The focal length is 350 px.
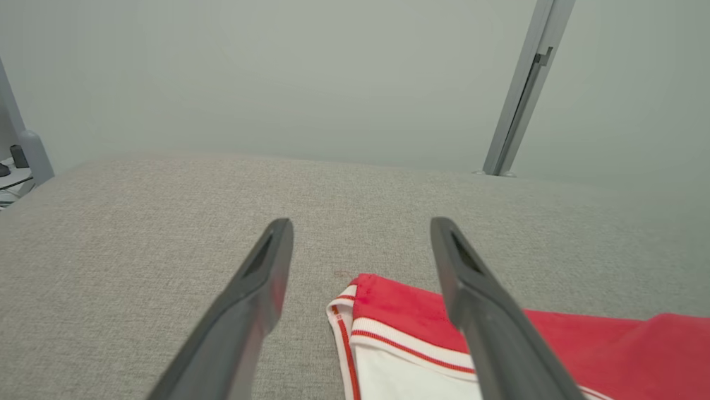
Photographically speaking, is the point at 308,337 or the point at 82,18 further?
the point at 82,18

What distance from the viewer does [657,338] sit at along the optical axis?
0.628 ft

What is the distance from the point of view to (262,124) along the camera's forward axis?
70.9 centimetres

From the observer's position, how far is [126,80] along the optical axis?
2.175 ft

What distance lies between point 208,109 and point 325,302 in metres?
0.588

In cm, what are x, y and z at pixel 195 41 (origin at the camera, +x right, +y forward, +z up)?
(-28.7, 62.7, 28.6)

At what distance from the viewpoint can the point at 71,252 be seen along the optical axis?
263 millimetres

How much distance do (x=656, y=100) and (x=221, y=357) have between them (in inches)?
36.10

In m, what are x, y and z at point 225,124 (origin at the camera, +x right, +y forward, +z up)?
(-0.261, 0.708, 0.153)

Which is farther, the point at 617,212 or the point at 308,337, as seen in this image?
the point at 617,212

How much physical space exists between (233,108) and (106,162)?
1.045 ft

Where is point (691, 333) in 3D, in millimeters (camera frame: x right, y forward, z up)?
(207, 193, -82)

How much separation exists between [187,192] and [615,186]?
894 millimetres

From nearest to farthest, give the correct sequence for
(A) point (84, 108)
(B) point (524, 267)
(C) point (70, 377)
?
(C) point (70, 377), (B) point (524, 267), (A) point (84, 108)

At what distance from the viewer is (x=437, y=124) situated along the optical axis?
0.705 m

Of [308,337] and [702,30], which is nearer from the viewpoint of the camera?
[308,337]

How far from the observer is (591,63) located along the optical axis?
0.638 meters

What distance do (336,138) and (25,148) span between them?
665mm

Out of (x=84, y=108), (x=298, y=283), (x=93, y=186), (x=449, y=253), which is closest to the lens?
(x=449, y=253)

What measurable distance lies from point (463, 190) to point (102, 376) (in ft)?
1.148

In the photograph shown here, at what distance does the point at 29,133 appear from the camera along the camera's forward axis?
2.394ft

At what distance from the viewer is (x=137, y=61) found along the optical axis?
64.5 cm

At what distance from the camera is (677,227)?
0.369m
